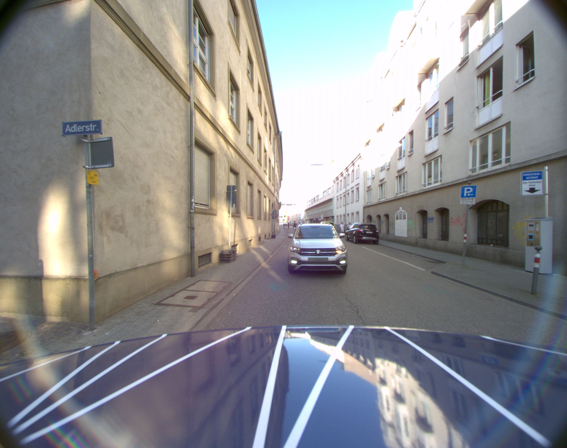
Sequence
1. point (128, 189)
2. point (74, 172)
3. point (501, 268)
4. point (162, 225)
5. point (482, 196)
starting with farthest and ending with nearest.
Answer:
point (482, 196)
point (501, 268)
point (162, 225)
point (128, 189)
point (74, 172)

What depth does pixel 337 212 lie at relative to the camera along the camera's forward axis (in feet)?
120

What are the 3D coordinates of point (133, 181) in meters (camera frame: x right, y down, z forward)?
(-2.85, -0.84, 3.77)

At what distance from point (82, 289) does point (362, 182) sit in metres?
25.1

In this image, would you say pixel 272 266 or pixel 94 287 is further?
pixel 272 266

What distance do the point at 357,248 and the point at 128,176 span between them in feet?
41.8

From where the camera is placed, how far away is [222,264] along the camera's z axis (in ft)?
24.9

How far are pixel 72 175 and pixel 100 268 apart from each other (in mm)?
1444

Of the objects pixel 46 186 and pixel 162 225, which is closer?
pixel 46 186

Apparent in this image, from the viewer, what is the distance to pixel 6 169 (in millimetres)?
3061

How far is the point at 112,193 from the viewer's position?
131 inches

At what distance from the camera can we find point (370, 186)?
21549 millimetres

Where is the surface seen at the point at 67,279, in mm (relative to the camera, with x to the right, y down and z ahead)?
(-3250, 801, 2978)

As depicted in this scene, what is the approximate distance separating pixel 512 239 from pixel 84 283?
11742 mm

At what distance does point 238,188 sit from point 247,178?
1.77m

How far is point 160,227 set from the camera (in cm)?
448

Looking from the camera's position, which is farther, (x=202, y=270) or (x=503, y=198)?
(x=503, y=198)

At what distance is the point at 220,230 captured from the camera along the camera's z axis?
778cm

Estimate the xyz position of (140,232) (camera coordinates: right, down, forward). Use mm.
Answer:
(-2838, 125, 3932)

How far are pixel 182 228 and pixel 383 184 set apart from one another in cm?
1781

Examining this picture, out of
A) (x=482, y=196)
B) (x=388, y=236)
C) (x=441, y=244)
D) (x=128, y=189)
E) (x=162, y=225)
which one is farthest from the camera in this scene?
(x=388, y=236)

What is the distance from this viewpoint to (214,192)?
7.12 metres

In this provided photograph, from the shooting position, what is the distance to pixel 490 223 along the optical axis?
27.4ft
